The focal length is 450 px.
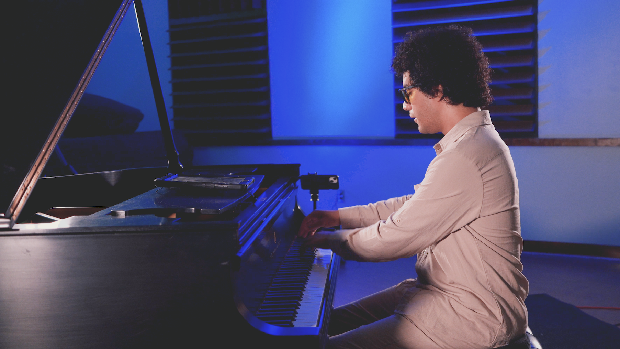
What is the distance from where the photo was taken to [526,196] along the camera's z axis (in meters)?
3.70

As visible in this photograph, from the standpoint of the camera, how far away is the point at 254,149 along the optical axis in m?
4.45

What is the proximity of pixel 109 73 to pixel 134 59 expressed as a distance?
0.98 ft

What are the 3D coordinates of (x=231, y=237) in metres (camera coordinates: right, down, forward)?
(-0.19, 0.15, 1.08)

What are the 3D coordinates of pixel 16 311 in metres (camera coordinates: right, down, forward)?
(-0.74, 0.34, 1.12)

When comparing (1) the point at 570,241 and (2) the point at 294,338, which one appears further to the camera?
(1) the point at 570,241

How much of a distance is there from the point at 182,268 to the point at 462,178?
79 centimetres

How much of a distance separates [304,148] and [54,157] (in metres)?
2.13

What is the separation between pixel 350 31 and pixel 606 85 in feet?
6.77

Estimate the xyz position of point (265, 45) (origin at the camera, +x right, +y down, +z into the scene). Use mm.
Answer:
(-432, -1235, 4310)

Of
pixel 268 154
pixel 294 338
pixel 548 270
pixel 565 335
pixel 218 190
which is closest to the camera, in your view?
pixel 294 338

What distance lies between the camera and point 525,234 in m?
3.76

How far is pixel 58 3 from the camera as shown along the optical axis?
1.47 metres

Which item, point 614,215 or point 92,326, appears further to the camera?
point 614,215

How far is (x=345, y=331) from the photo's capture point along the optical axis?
1661 mm

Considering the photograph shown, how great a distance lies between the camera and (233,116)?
450 cm

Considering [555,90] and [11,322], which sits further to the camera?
[555,90]

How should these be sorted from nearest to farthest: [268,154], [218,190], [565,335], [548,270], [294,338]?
1. [294,338]
2. [218,190]
3. [565,335]
4. [548,270]
5. [268,154]

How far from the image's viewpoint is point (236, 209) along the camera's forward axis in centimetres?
126

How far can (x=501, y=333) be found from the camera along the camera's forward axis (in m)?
1.27

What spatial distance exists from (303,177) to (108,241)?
1.15 metres

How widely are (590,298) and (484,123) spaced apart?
2.21 metres

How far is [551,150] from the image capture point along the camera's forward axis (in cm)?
361
